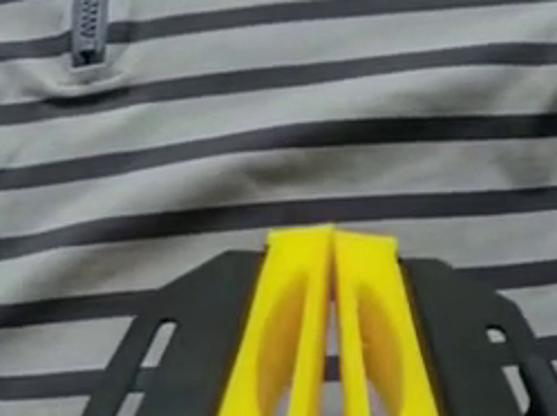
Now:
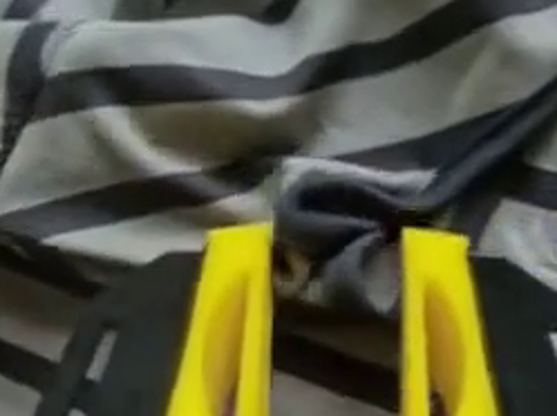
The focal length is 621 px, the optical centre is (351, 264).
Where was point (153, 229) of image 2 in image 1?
out of view
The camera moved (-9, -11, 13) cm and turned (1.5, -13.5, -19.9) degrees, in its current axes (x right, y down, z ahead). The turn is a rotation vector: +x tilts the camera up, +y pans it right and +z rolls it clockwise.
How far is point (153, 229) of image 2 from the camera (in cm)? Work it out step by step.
Same point in image 1: out of view, so can't triangulate
Depth by eye ≈ 16.4 cm
